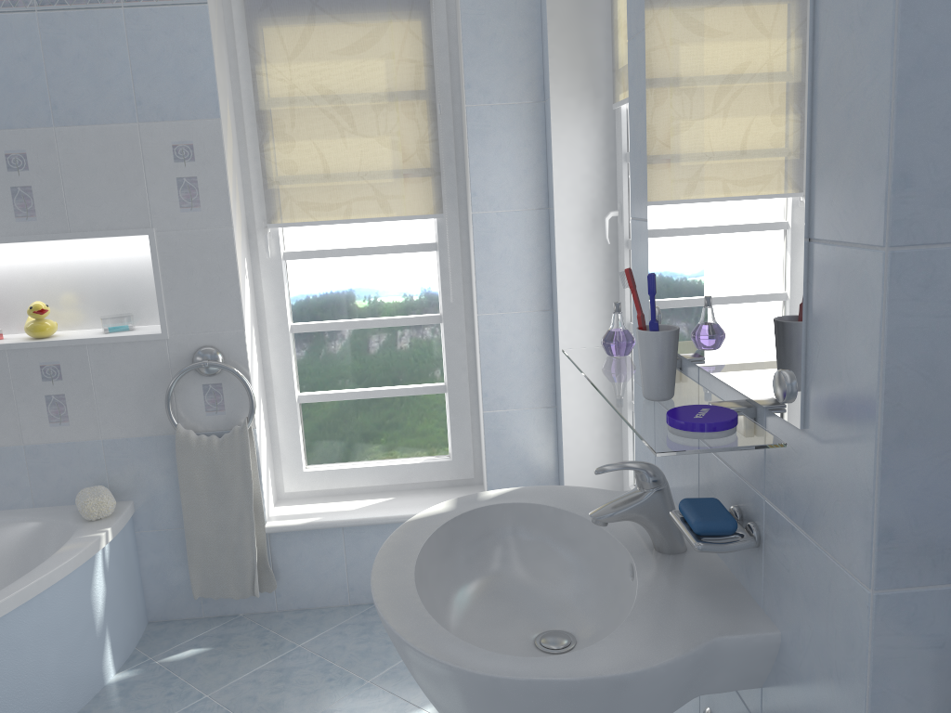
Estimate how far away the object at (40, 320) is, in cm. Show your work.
Endpoints: (39, 300), (39, 338)
True size: about 12.5 cm
Size in the image = 338 - 300 = 38 px
Focal length: about 820 px
Distance = focal length * true size / size in the image = 820 * 12.5 / 38 = 269.7 cm
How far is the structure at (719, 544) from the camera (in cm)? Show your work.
Endpoints: (674, 522), (758, 535)
True size: about 11.4 cm
Size in the image = sqrt((758 - 674)^2 + (535 - 522)^2) = 85 px
Distance = focal length * true size / size in the image = 820 * 11.4 / 85 = 110.0 cm
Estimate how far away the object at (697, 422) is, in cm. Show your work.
Endpoints: (666, 421), (737, 421)
True size: about 8.6 cm
Size in the image = 737 - 666 = 71 px
Distance = focal length * true size / size in the image = 820 * 8.6 / 71 = 99.3 cm
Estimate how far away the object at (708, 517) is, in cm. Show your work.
Endpoints: (682, 517), (735, 517)
True size: about 7.1 cm
Size in the image = 735 - 682 = 53 px
Distance = focal length * true size / size in the image = 820 * 7.1 / 53 = 109.8 cm
